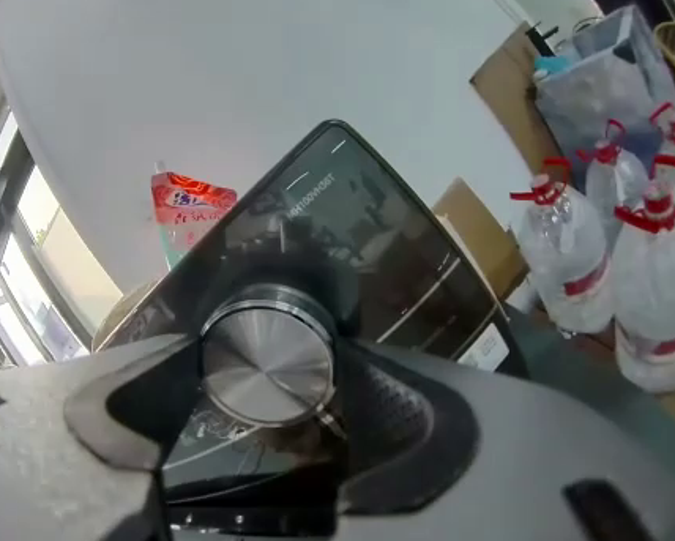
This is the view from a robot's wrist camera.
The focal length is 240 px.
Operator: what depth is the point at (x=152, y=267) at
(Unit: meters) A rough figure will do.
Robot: around 0.82 meters
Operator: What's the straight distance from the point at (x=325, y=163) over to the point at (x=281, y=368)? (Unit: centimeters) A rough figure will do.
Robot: around 9 centimeters
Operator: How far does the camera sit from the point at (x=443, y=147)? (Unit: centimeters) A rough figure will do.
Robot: around 85 centimeters
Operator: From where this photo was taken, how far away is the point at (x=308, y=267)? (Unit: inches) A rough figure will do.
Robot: around 4 inches
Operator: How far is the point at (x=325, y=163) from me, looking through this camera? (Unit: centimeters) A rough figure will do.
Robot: around 11 centimeters
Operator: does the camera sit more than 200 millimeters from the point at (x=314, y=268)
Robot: no
